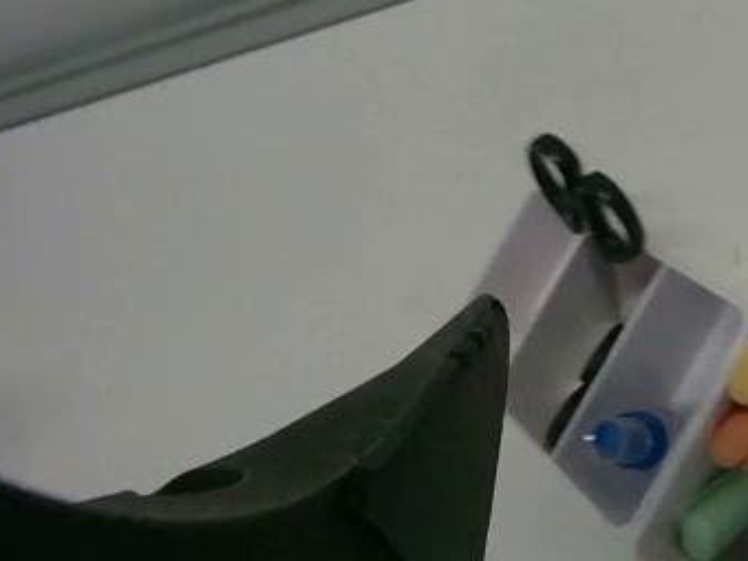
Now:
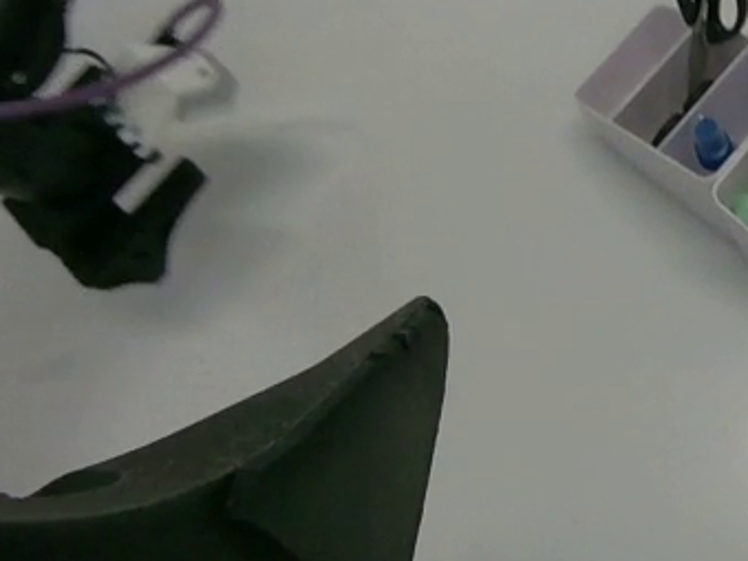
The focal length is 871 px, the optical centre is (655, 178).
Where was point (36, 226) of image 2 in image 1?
out of view
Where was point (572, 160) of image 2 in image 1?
hidden
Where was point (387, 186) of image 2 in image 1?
hidden
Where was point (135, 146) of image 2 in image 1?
out of view
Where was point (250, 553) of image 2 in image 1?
on the gripper
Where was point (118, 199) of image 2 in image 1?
out of view
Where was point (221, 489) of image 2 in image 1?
on the gripper
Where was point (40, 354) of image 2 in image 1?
out of view
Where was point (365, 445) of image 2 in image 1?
on the gripper
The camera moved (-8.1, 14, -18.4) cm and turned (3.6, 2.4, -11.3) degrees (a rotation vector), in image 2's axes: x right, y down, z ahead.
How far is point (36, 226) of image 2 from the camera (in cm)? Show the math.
In image 1: out of view, so can't triangulate
Depth ~ 53.0 cm
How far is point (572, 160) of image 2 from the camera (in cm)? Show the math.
In image 1: hidden, so can't triangulate
Depth ~ 65.9 cm
